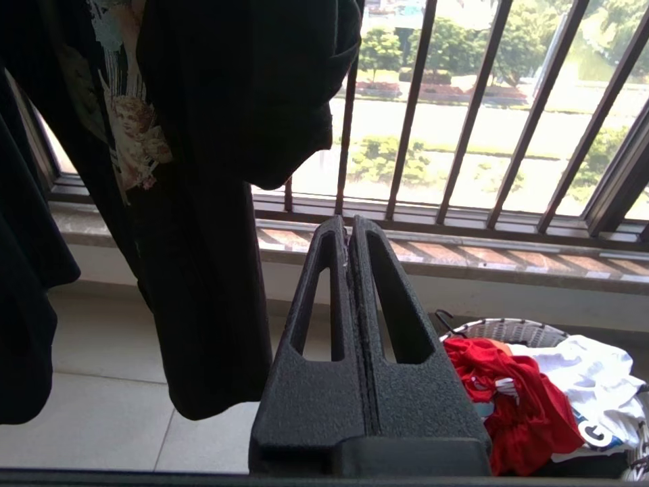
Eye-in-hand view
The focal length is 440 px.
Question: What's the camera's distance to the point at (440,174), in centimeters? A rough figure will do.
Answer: It's about 106 centimeters away.

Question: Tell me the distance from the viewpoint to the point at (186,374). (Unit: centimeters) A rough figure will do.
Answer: Estimated at 50 centimeters.

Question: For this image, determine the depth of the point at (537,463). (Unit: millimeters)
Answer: Around 679 millimeters.

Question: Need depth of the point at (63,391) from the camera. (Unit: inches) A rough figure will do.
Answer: It's 42 inches away.

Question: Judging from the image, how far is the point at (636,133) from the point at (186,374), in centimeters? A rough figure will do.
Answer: Best guess: 104 centimeters.

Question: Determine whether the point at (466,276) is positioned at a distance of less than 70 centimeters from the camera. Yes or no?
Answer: no

